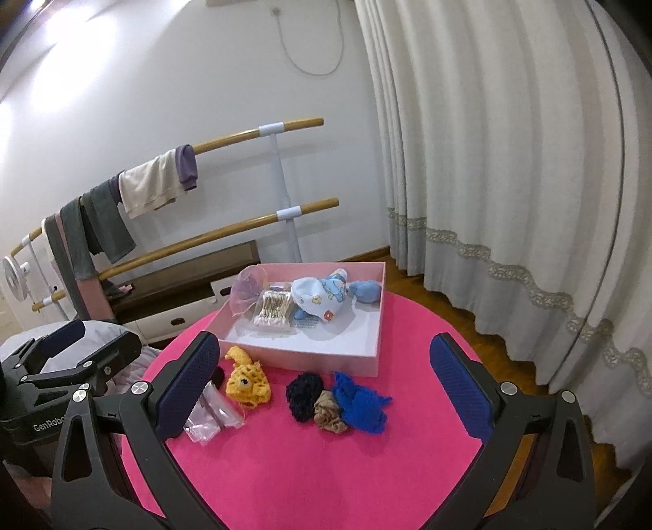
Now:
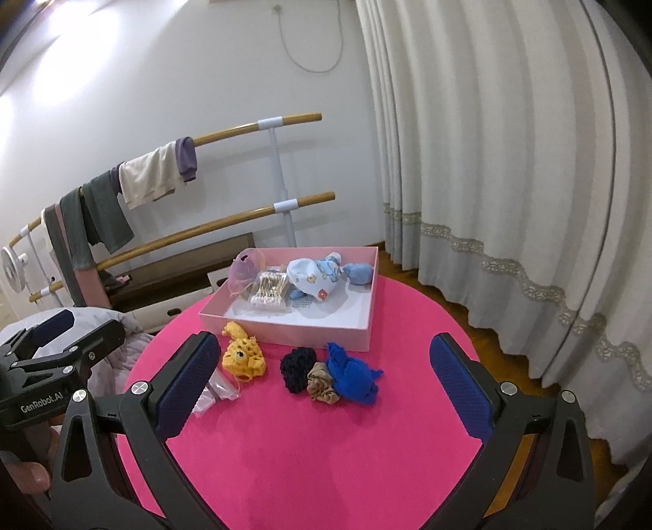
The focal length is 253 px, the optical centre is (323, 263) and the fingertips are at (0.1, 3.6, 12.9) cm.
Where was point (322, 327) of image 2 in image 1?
[329, 353]
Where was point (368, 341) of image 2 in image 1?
[377, 366]
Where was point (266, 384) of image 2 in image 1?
[272, 412]
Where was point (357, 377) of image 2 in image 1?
[366, 408]
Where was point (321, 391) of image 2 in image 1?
[329, 421]
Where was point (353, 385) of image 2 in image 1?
[361, 416]
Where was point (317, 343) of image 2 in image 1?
[324, 368]
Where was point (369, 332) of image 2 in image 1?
[377, 356]
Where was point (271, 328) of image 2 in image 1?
[275, 353]
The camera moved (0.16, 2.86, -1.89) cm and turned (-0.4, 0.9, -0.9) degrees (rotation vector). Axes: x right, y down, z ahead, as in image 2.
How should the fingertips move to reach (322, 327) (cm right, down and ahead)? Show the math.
In image 1: (329, 353)
Lens distortion: too large to triangulate
Depth ≈ 32.6 cm
Right of the camera ≈ 0.0 cm
Down from the camera ≈ 8.4 cm
Offset = (right, down, depth) − fingertips = (0.0, 8.4, 32.6) − (0.1, 3.6, 12.9) = (-0.1, 4.8, 19.7) cm
Between the fingers? no
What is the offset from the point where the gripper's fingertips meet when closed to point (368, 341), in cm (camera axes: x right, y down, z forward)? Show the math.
In image 1: (377, 366)
Lens distortion: too large to triangulate
Depth ≈ 32.8 cm
Right of the camera ≈ 6.2 cm
Down from the camera ≈ 10.6 cm
Offset = (right, down, depth) − fingertips = (6.2, 10.6, 32.8) − (0.1, 3.6, 12.9) = (6.1, 7.0, 19.9) cm
Between the fingers? no
